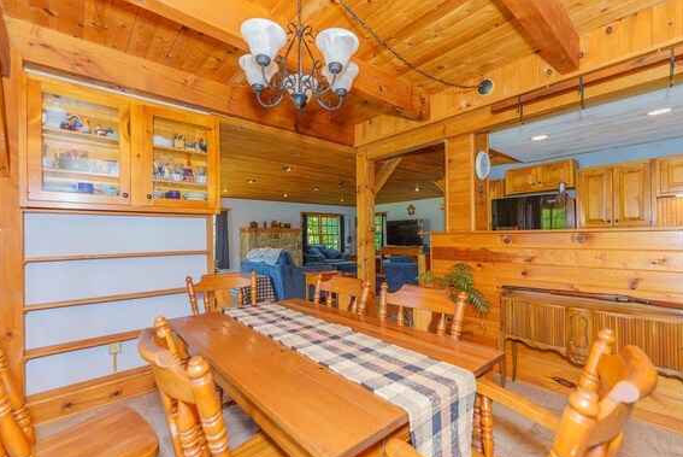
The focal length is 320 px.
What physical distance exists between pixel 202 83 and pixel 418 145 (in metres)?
2.02

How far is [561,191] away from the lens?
4.28 meters

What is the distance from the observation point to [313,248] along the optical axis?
9.24 meters

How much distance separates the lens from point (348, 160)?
15.5 feet

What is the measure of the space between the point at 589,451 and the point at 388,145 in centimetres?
319

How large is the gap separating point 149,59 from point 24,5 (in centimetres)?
66

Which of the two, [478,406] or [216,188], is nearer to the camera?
[478,406]

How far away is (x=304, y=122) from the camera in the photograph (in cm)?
324

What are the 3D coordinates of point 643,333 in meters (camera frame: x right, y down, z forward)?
(1.70, 0.59, 1.78)

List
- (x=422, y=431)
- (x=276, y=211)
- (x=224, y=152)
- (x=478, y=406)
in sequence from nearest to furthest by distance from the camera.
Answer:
1. (x=422, y=431)
2. (x=478, y=406)
3. (x=224, y=152)
4. (x=276, y=211)

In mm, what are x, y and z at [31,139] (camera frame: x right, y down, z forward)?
(-1857, -532, 1891)

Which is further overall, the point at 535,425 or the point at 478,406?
the point at 535,425

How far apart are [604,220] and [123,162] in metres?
5.24

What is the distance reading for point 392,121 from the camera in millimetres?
3252

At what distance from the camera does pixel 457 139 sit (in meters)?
2.92

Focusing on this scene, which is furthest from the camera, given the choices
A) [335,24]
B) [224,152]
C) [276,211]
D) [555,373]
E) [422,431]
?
[276,211]

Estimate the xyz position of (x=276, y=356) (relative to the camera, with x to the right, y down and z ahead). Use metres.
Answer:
(-0.25, 0.50, 1.21)

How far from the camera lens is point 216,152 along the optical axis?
2634mm

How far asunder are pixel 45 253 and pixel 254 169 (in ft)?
11.0

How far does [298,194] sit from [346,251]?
11.2 ft

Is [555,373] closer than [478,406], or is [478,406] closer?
[478,406]

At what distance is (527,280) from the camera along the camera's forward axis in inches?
94.8

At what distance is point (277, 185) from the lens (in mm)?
6627
